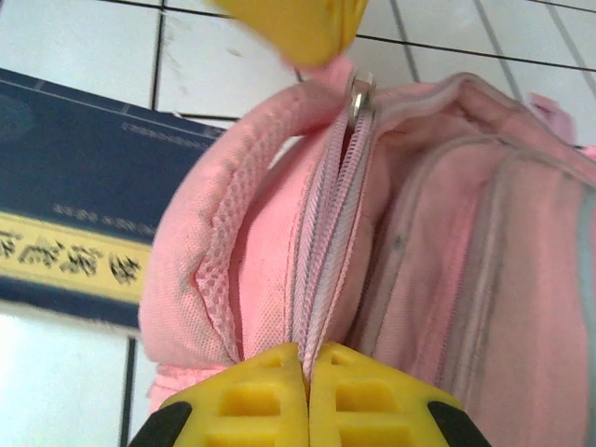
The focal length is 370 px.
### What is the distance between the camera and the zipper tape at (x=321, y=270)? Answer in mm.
approx. 90 mm

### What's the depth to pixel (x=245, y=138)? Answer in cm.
approx. 10.8 cm

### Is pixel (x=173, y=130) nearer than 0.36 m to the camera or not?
yes

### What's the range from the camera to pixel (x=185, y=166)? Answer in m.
approx. 0.211 m

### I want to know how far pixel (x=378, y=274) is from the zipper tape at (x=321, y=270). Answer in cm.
approx. 5.5 cm

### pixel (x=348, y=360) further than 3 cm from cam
yes

